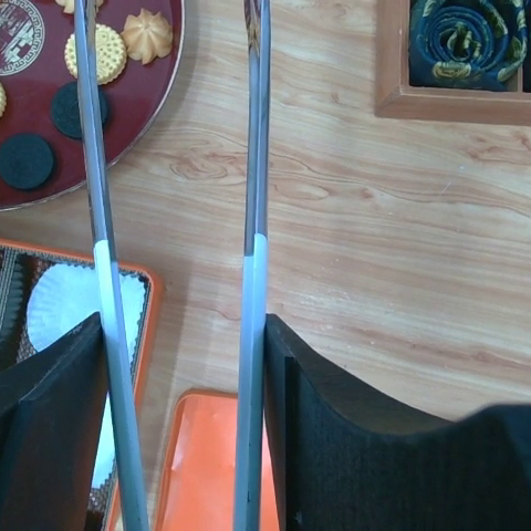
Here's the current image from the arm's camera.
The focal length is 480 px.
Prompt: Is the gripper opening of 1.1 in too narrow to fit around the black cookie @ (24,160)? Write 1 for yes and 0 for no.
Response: 1

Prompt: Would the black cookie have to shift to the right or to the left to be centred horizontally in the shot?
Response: right

